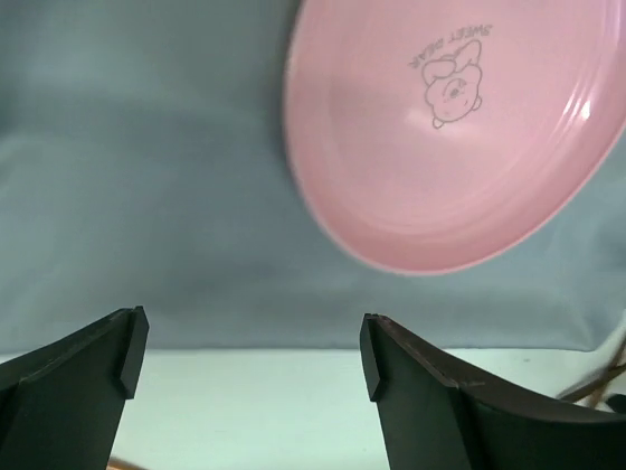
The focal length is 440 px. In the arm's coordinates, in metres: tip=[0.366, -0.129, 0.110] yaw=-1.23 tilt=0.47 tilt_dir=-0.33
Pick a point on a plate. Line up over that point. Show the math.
Plate: pixel (448, 122)
Going straight down, the gripper lands at: (203, 220)
Offset right in the picture ≈ 0.134 m
Offset up in the picture ≈ 0.043 m
Picture right, in the arm's axes = (cos(yaw), sin(yaw)) = (cos(-1.23), sin(-1.23)) = (0.334, -0.942)
Picture up, in the arm's axes = (-sin(yaw), cos(yaw)) = (0.942, 0.334)
Move = offset right * picture right + offset up * picture up = 0.134 * (0.334, -0.942) + 0.043 * (0.942, 0.334) = (0.085, -0.112) m
Goal = tip + move = (0.366, -0.129) + (0.085, -0.112) = (0.451, -0.241) m
Length of the move = sqrt(0.085^2 + (-0.112)^2) = 0.141 m
Lined up to begin with (within 0.02 m)? 0.141 >= 0.02, so no
